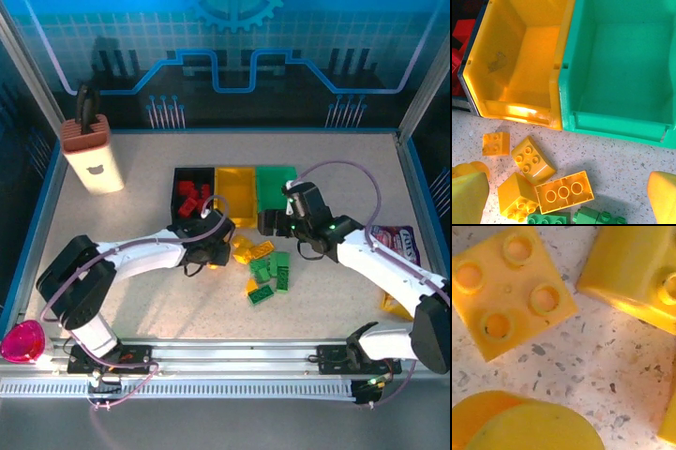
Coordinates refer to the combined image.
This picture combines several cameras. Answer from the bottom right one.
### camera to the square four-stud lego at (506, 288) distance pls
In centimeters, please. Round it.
11 cm

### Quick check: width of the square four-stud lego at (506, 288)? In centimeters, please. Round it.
3 cm

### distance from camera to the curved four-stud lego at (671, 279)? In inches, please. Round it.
4 in

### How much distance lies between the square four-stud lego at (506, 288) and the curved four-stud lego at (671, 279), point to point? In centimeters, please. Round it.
5 cm

